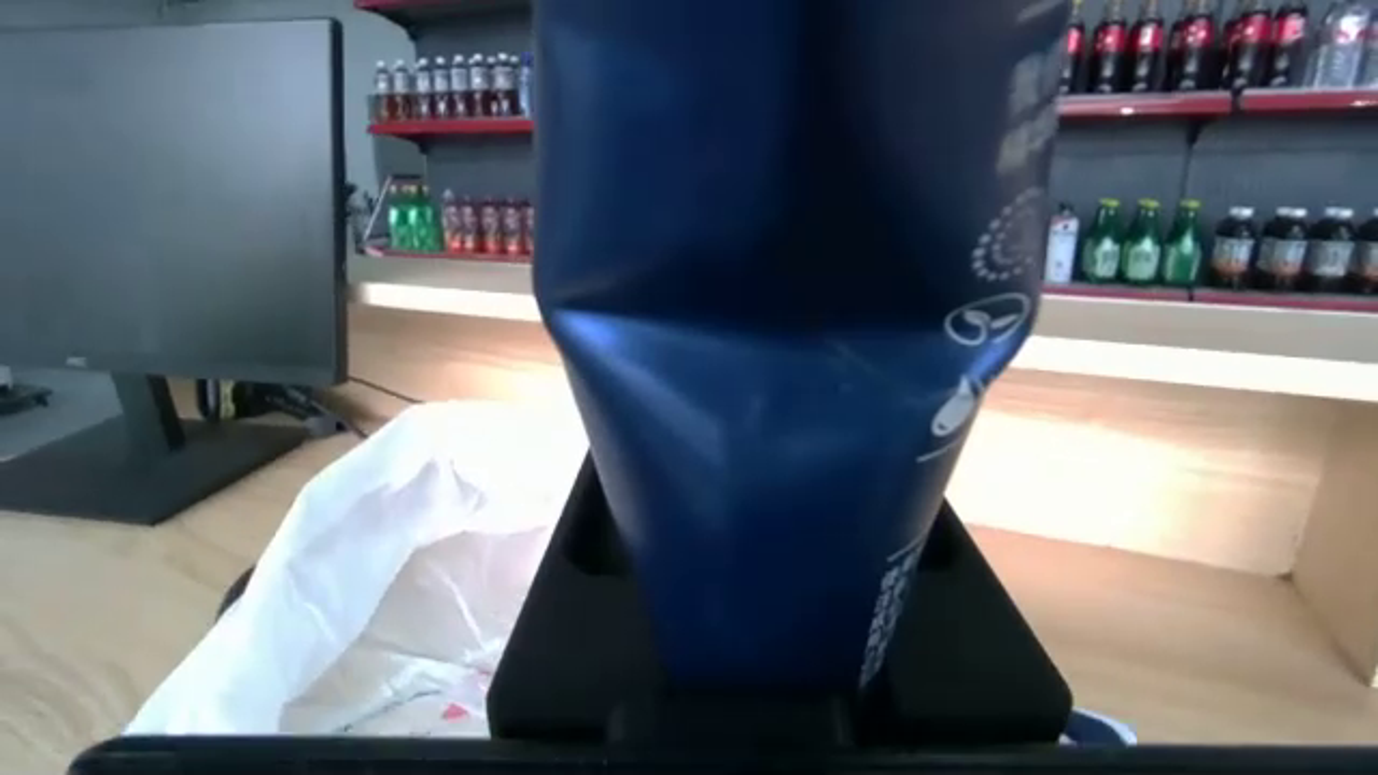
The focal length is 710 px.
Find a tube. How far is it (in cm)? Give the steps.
Position in the image: (797, 323)
Edges: (556, 344), (1021, 344)
Size in the image = 1021 − 556 = 465 px
True size ≈ 3.5 cm
Depth = focal length × true size / size in the image = 710 × 3.5 / 465 = 5.3 cm
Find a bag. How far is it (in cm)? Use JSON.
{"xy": [410, 562], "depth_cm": 44.3}
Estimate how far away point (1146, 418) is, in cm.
46.5
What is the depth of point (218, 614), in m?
0.425
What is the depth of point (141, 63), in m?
0.562
